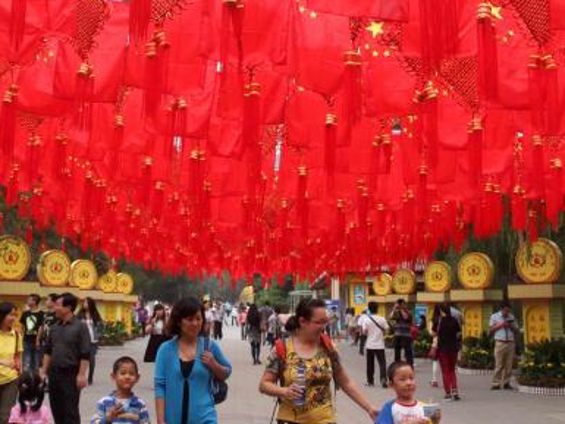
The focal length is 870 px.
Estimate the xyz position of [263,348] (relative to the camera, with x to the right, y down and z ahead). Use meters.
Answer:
(-0.83, 5.60, 36.47)

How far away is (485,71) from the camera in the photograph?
7.10 metres

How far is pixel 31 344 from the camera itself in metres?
11.3

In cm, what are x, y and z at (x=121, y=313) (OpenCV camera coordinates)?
(-822, 514, 4418)

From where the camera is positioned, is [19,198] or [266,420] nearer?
[266,420]

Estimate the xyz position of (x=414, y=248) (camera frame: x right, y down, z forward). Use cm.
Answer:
(365, 100, 2504)

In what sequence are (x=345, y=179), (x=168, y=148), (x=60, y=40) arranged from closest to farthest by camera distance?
(x=60, y=40)
(x=168, y=148)
(x=345, y=179)

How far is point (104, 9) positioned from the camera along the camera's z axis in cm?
843

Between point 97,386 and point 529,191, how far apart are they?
9.65 meters

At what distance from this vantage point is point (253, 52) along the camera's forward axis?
7.80 meters

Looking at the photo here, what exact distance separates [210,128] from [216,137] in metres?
0.28

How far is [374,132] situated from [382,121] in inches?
12.4

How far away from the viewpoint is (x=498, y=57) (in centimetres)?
905

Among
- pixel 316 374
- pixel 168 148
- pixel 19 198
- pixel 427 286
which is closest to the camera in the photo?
pixel 316 374

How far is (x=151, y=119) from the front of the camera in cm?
928

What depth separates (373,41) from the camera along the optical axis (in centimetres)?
966

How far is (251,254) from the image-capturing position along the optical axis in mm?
32149

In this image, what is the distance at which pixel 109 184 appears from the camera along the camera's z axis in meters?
17.3

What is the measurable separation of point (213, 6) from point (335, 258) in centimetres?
2420

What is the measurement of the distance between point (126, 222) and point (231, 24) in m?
16.0

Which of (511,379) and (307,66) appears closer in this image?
(307,66)

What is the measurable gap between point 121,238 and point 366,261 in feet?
28.8

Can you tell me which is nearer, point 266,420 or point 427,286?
point 266,420
